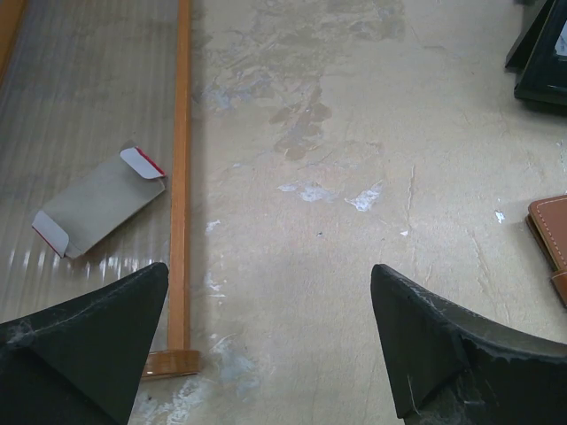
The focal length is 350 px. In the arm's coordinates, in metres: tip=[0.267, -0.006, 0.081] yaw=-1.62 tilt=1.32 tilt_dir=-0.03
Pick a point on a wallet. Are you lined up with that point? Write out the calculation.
Wallet: at (546, 220)
Where the gripper would land if lowered straight down: (283, 309)
Error right in the picture ≈ 0.157 m
Error up in the picture ≈ 0.043 m
Picture right, in the arm's axes = (cos(yaw), sin(yaw)) = (cos(-1.62), sin(-1.62)) = (-0.049, -0.999)
Picture up, in the arm's axes = (-sin(yaw), cos(yaw)) = (0.999, -0.049)
Move = error right × picture right + error up × picture up = 0.157 × (-0.049, -0.999) + 0.043 × (0.999, -0.049) = (0.035, -0.159) m
New position = tip + move = (0.267, -0.006) + (0.035, -0.159) = (0.302, -0.165) m
Distance to move = √(0.035² + (-0.159)²) = 0.163 m
Lined up (within 0.02 m)? 0.163 ≥ 0.02, so no
